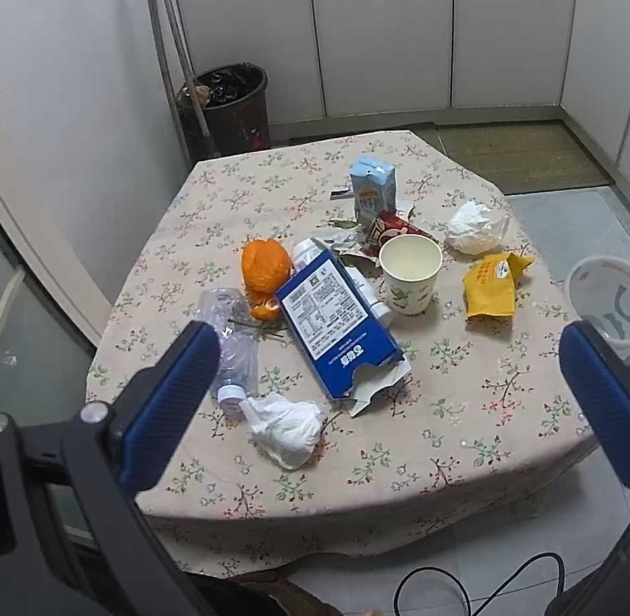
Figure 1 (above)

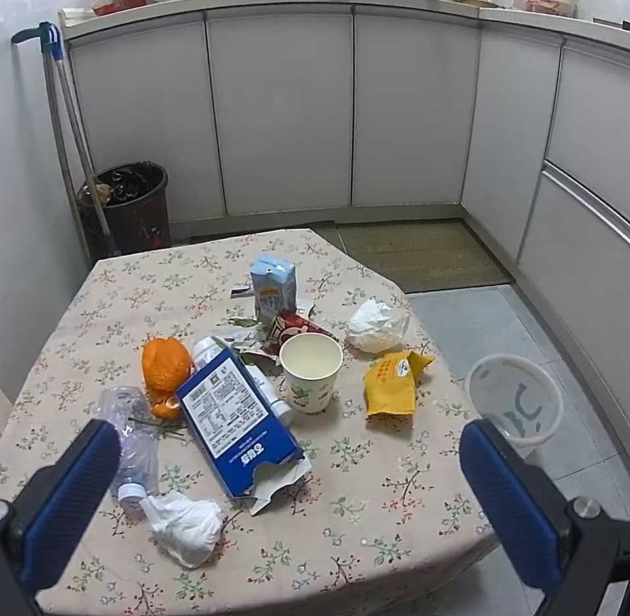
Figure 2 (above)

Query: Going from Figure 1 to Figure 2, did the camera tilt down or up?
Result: up
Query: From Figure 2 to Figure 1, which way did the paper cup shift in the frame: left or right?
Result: right
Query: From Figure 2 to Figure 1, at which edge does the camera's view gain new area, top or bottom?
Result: bottom
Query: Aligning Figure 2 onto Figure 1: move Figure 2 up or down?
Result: up
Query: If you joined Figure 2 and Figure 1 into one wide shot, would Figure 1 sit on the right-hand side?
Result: no
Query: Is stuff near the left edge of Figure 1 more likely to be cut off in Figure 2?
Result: yes
